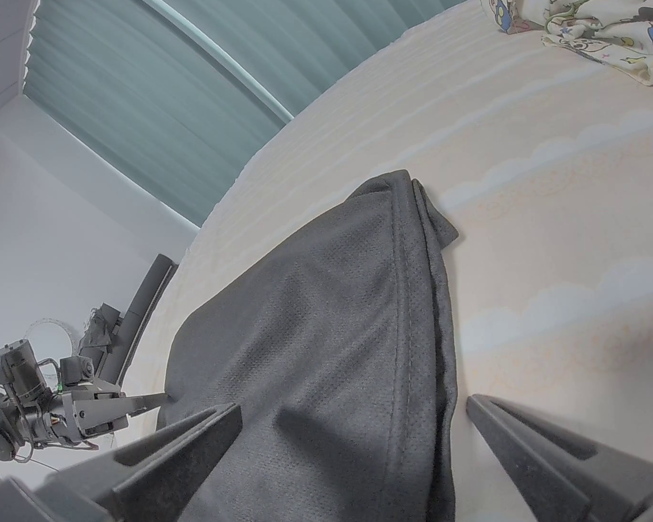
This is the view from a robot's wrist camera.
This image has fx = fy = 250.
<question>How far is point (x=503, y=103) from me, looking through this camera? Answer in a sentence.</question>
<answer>In this image, the depth of point (x=503, y=103) is roughly 13.9 centimetres.</answer>
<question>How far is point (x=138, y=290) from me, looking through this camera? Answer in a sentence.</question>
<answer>In this image, the depth of point (x=138, y=290) is roughly 184.0 centimetres.</answer>
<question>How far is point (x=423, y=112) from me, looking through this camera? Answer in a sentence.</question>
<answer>In this image, the depth of point (x=423, y=112) is roughly 21.3 centimetres.</answer>
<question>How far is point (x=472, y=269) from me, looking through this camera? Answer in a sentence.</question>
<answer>In this image, the depth of point (x=472, y=269) is roughly 9.7 centimetres.</answer>
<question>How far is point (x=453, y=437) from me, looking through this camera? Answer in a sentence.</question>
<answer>In this image, the depth of point (x=453, y=437) is roughly 6.5 centimetres.</answer>
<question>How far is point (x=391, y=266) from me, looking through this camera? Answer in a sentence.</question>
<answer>In this image, the depth of point (x=391, y=266) is roughly 10.9 centimetres.</answer>
